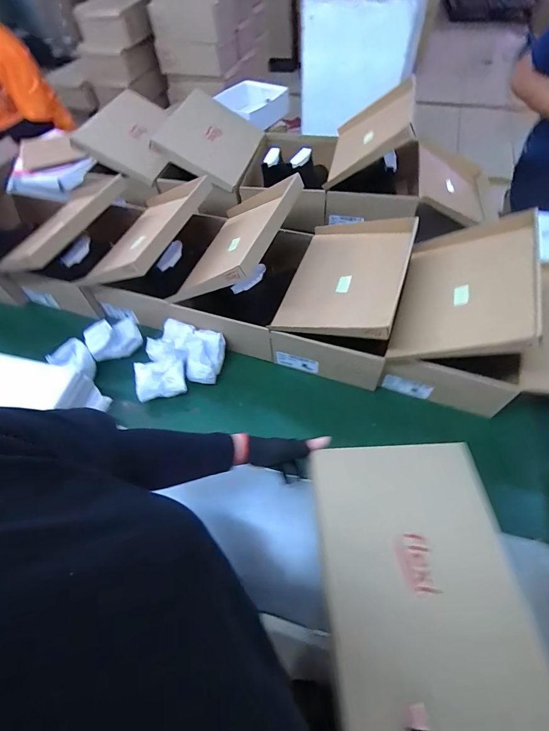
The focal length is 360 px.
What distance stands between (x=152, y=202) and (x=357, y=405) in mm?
817

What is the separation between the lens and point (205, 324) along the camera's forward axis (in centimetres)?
84.4

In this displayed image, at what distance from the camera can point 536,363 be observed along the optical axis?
0.74 meters

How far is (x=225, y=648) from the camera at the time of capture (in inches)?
11.66

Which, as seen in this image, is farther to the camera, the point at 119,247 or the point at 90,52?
the point at 90,52

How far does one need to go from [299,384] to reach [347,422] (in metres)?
0.14

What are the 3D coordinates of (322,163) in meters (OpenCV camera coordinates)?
(0.162, -0.680, 1.203)

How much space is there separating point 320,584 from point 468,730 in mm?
243

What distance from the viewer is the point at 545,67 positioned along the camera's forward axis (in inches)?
43.83

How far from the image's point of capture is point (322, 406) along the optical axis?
824 mm

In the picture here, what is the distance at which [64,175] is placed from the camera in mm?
1206

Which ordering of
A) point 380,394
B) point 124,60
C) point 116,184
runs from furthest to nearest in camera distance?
point 124,60, point 116,184, point 380,394

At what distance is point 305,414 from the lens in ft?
2.71

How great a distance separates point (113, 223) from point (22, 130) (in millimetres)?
740

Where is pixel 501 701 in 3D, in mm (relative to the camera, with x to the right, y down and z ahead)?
(266, 394, 419)

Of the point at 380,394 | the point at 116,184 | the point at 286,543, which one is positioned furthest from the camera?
the point at 116,184

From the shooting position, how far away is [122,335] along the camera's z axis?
0.89m

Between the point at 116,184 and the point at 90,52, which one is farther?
the point at 90,52

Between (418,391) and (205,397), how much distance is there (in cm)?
48.8

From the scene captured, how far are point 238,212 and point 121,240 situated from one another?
339mm

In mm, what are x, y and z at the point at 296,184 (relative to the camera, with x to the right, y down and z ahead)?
(49, -408, 804)

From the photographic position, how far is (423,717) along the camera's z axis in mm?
395

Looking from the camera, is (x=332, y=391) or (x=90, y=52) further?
(x=90, y=52)
